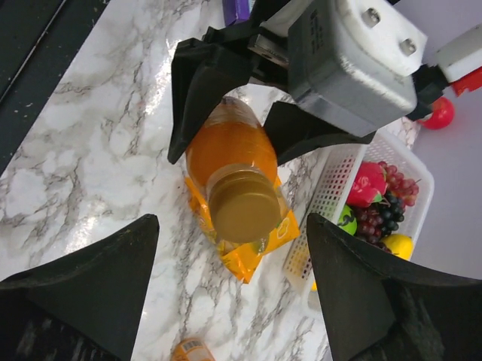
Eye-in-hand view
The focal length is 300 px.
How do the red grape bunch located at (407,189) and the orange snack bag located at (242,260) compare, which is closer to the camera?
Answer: The orange snack bag.
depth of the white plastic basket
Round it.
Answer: ~54 cm.
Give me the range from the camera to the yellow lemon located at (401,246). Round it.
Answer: ~58 cm.
